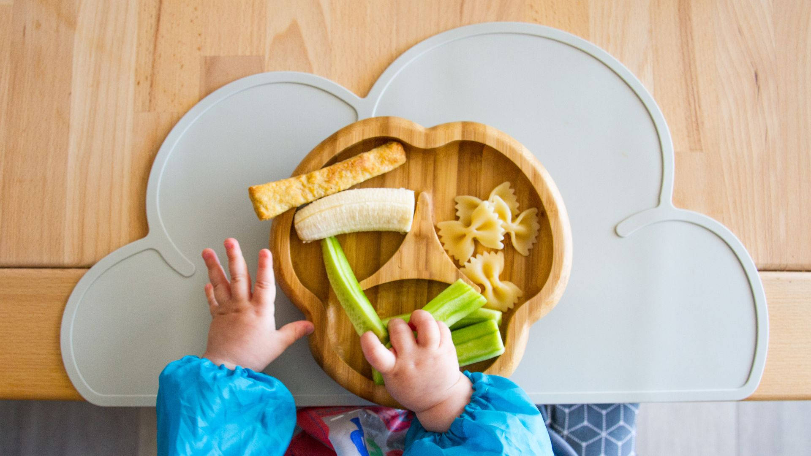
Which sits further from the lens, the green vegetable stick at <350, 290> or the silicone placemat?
the silicone placemat

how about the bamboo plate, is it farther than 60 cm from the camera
nope

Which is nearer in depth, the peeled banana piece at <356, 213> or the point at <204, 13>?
the peeled banana piece at <356, 213>

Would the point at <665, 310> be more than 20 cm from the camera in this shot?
yep

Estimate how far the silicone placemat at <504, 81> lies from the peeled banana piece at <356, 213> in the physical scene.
14.9 cm

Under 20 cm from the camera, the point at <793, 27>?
nope

